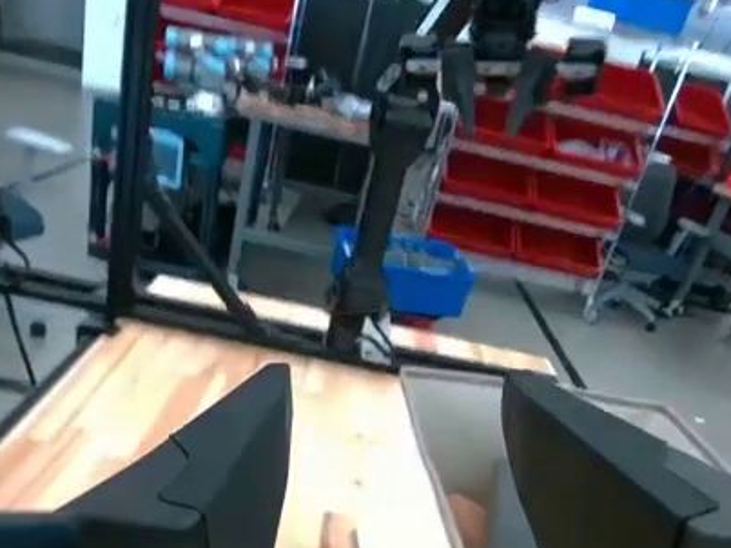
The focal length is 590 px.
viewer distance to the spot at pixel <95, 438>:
661 mm
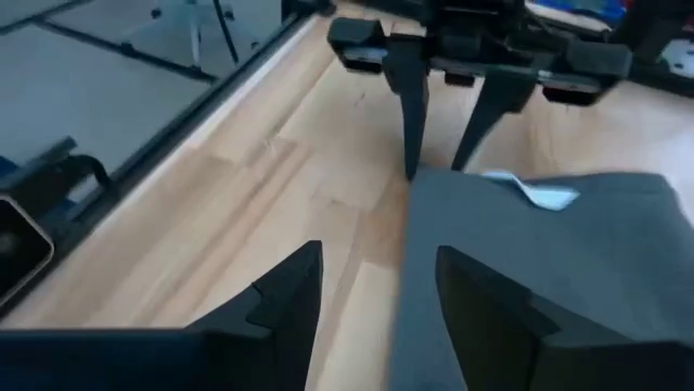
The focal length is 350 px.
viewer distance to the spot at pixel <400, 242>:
210 mm
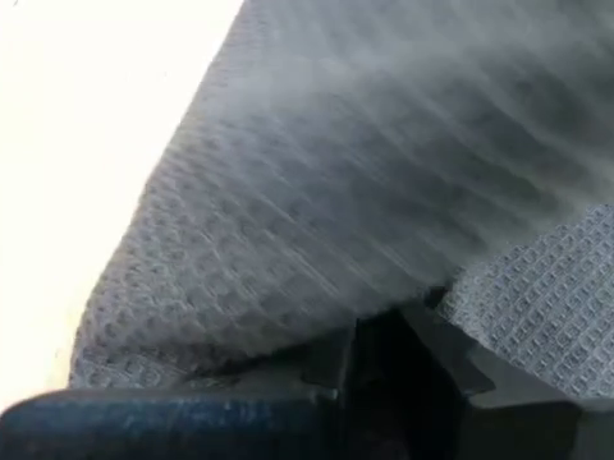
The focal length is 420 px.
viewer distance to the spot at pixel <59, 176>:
116 mm
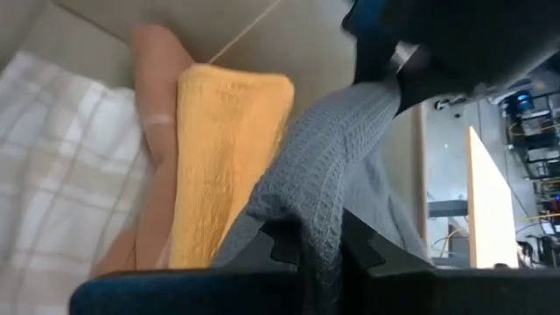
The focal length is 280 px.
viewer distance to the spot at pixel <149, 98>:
232 mm
